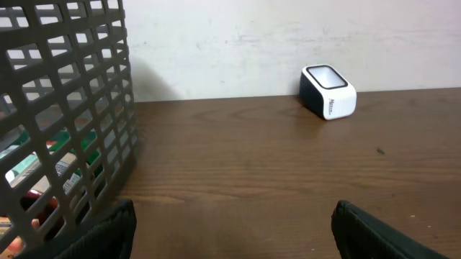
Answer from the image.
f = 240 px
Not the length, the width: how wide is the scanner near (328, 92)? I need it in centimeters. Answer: 12 cm
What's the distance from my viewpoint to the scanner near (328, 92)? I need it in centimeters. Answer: 48 cm
